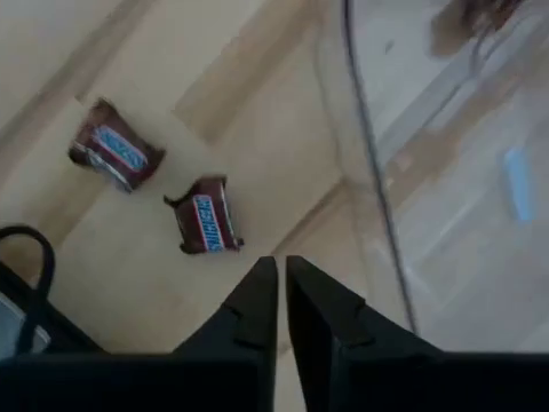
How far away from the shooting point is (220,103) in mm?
200

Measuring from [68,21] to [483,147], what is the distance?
0.235 m

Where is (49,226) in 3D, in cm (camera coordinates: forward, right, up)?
(19.9, -12.8, -1.1)

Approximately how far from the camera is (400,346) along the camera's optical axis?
0.197 ft

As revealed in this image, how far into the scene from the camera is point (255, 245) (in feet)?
0.684

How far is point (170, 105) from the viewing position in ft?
0.649

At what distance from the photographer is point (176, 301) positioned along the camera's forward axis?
0.209 meters

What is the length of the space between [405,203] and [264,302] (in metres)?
0.157

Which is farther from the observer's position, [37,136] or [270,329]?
[37,136]

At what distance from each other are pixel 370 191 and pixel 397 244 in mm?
34

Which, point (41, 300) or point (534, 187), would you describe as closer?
point (41, 300)

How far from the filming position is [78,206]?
0.199 m

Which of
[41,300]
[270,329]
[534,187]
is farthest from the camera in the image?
[534,187]

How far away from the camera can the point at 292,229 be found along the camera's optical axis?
0.209m

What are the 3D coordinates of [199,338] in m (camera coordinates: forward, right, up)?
(0.061, -0.013, -0.022)

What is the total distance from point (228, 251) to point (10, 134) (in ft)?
0.452

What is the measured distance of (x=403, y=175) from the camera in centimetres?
21.0

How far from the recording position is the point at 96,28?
191mm

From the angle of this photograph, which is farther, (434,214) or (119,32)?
(434,214)

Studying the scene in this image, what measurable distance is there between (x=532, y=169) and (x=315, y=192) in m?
0.120

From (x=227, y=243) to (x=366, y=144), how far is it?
0.304 ft

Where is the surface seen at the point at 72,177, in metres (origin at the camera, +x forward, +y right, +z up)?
(0.198, -0.113, 0.016)

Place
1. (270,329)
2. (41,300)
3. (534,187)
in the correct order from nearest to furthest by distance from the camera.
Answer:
(270,329), (41,300), (534,187)
